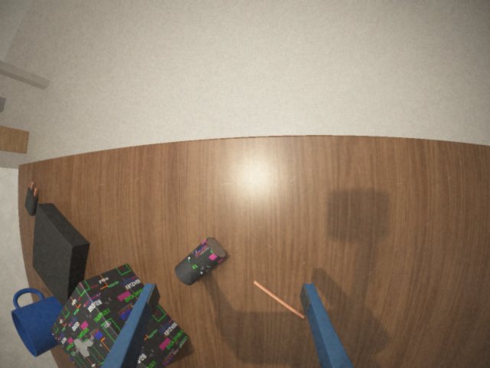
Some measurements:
If I drew a straight line from the box at (106, 318) to the charger at (31, 200), how long would it be? -> Best guess: 0.314 m.
In the actual world, the spot at pixel (358, 236) is how far from the battery at (200, 261)? -> Roughly 0.153 m in a straight line.
please estimate depth for the spot at pixel (130, 54) -> The depth is 1.056 m.
Is the charger at (31, 200) farther from the camera than the spot at pixel (358, 41), or is it the other way around? -> I'd go with the spot at pixel (358, 41).
What's the additional depth of the mug at (41, 320) compared with the key at (83, 346)? -> The gap is 0.045 m.
Let me check the distance from the key at (83, 346) to the mug at (41, 320). -> About 0.162 m apart.
Report the point-to-point distance between the spot at pixel (358, 41) and the spot at pixel (190, 55). -> approx 0.822 m
Where along the depth axis is the box at (106, 318), counting from the camera? -> That's 0.161 m.
